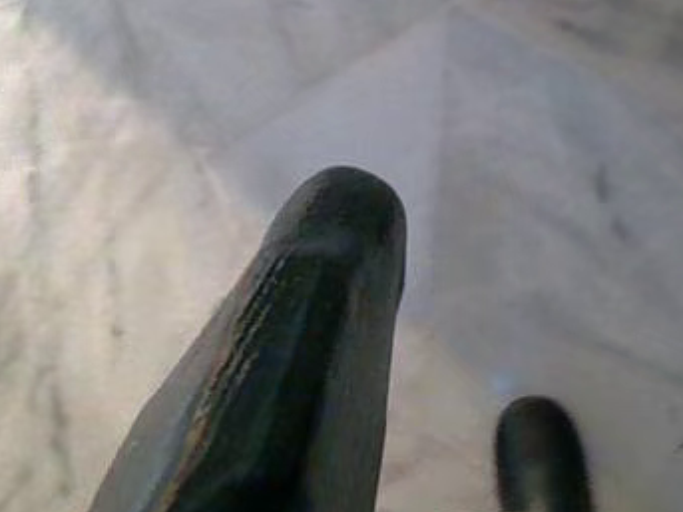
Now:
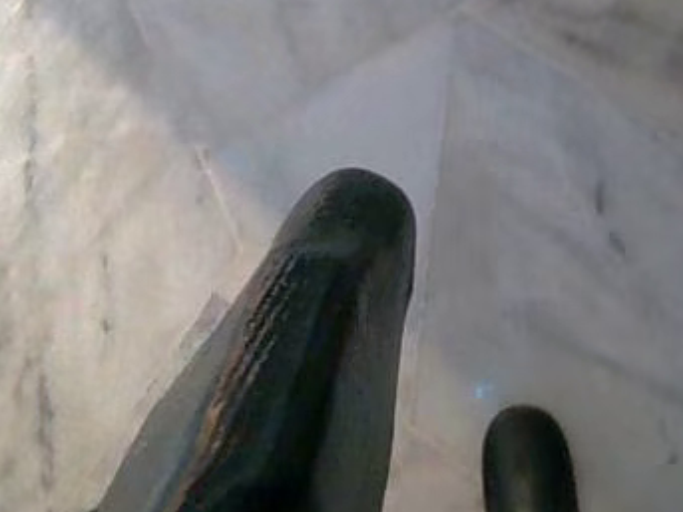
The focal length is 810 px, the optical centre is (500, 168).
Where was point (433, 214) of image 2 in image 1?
[435, 208]
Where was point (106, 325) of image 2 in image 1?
[116, 332]
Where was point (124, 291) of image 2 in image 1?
[132, 298]
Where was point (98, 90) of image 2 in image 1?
[98, 99]
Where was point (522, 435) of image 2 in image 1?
[534, 426]
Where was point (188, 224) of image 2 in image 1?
[192, 228]
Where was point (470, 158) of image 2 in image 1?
[470, 151]
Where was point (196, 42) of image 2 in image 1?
[193, 47]
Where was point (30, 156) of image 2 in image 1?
[34, 167]
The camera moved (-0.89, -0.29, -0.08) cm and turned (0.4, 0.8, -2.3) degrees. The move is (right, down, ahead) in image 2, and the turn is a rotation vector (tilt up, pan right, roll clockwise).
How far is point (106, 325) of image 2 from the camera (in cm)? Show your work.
In image 1: (116, 332)
Lens distortion: small
Corrected for the turn = (116, 332) rotated by (-0.4, -0.8, 2.3) degrees = (95, 323)
Disparity in x = 95 - 106 = -11 px
Pixels from centre = 95 - 500 = -405 px
Depth = (focal length × move right - pixels from centre × move ahead) / disparity = (810 × (-0.89) - (-405) × (-0.08)) / (-11) = (-720.9 - 32.4) / (-11) = -753.3 / (-11) = 68.5 cm
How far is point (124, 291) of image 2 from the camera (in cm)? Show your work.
In image 1: (132, 298)
Lens distortion: small
Corrected for the turn = (132, 298) rotated by (-0.4, -0.8, 2.3) degrees = (113, 289)
Disparity in x = 113 - 124 = -11 px
Pixels from centre = 113 - 500 = -387 px
Depth = (focal length × move right - pixels from centre × move ahead) / disparity = (810 × (-0.89) - (-387) × (-0.08)) / (-11) = (-720.9 - 30.96) / (-11) = -751.86 / (-11) = 68.4 cm
